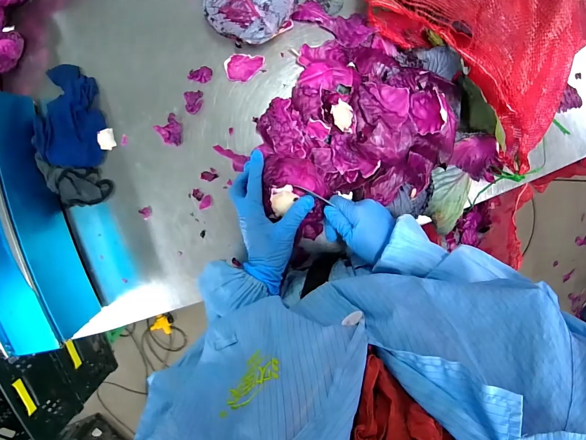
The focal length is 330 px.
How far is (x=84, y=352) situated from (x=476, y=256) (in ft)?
4.054

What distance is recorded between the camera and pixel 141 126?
51.9cm

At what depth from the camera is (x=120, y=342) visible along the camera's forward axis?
1.405 meters

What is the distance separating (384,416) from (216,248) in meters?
0.423

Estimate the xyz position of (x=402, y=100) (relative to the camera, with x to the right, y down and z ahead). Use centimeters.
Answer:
(15.9, -17.3, 43.5)

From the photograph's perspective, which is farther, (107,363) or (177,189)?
(107,363)

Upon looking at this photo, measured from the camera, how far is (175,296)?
0.565 meters

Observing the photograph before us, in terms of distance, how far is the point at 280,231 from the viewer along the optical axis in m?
0.418

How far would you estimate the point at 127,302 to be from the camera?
22.34 inches

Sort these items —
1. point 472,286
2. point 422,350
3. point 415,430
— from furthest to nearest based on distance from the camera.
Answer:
1. point 472,286
2. point 422,350
3. point 415,430

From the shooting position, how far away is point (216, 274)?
0.416 meters

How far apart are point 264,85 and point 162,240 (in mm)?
319

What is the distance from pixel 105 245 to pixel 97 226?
0.131 ft

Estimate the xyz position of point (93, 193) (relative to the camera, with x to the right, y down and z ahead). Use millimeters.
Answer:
(-363, -51, 521)

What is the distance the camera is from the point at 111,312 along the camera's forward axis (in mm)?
568

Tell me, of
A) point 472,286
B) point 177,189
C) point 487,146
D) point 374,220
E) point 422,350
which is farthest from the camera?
point 177,189

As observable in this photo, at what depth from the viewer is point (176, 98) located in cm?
50.9

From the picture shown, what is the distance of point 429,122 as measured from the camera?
1.431 ft

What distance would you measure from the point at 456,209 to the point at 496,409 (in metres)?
0.431

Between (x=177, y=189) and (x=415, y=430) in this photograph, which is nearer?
(x=415, y=430)

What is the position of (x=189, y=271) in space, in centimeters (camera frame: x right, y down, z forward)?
(-18.1, 8.9, 55.5)

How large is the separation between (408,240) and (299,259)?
219mm

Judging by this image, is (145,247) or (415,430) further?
(145,247)
